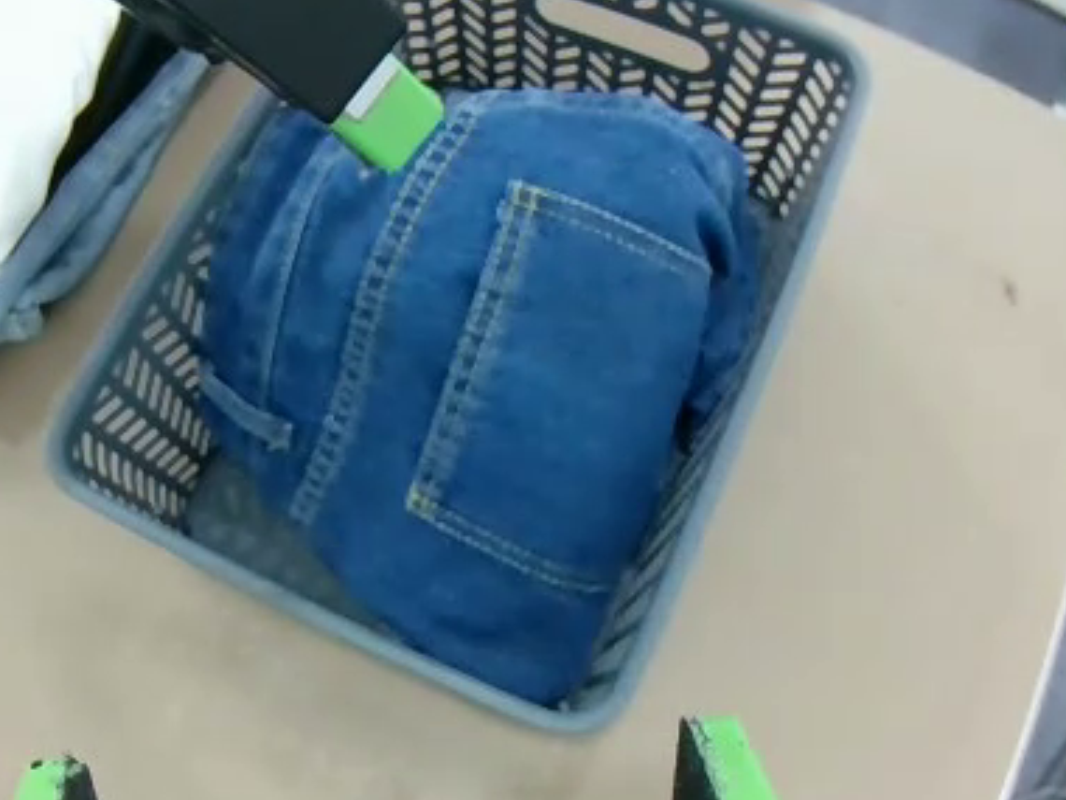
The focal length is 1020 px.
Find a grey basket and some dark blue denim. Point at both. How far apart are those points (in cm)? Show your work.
Grey basket: at (775, 85), depth ~ 40.9 cm
Dark blue denim: at (469, 352), depth ~ 35.3 cm
Difference across the image ~ 19.2 cm
Depth difference = 40.9 - 35.3 = 5.6 cm
Total distance = sqrt(difference across the image**2 + depth difference**2) = sqrt(19.2**2 + 5.6**2) = 20.0 cm
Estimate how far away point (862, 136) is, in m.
0.50
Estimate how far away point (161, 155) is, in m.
0.52
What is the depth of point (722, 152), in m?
0.35
